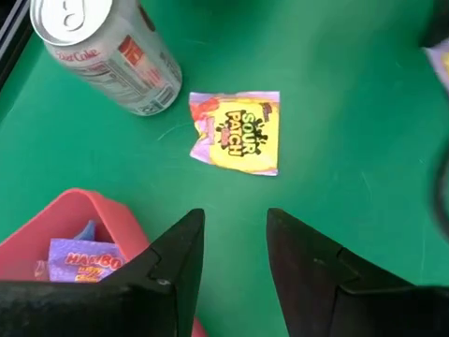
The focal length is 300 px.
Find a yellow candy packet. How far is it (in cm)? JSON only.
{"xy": [236, 118], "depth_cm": 25.4}
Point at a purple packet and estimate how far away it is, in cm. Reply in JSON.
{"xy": [84, 261], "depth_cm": 24.7}
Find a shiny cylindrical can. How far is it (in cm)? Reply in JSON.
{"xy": [101, 37], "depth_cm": 17.5}
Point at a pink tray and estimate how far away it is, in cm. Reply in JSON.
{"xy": [79, 206], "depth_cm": 24.2}
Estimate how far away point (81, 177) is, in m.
0.30
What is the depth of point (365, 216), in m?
0.24
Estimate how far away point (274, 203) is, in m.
0.25
